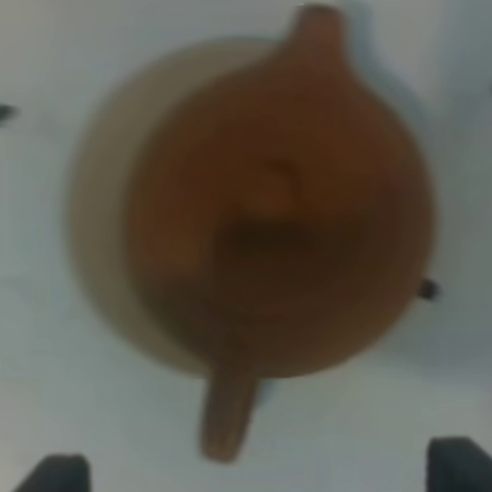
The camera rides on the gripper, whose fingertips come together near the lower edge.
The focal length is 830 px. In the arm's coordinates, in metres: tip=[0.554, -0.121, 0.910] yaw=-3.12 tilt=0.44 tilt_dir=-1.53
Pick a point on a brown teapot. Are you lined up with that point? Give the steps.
Brown teapot: pixel (279, 228)
Going straight down, the gripper lands at: (218, 406)
Gap right in the picture: about 0.014 m
Gap up in the picture: about 0.045 m
Picture right, in the arm's axes = (cos(yaw), sin(yaw)) = (cos(-3.12), sin(-3.12)) = (-1.000, -0.022)
Picture up, in the arm's axes = (-sin(yaw), cos(yaw)) = (0.022, -1.000)
Move = gap right * picture right + gap up * picture up = 0.014 * (-1.000, -0.022) + 0.045 * (0.022, -1.000) = (-0.013, -0.045) m
New position = tip + move = (0.554, -0.121) + (-0.013, -0.045) = (0.541, -0.166) m
Length of the move = sqrt((-0.013)^2 + (-0.045)^2) = 0.047 m
Lined up (within 0.02 m)? 0.047 >= 0.02, so no
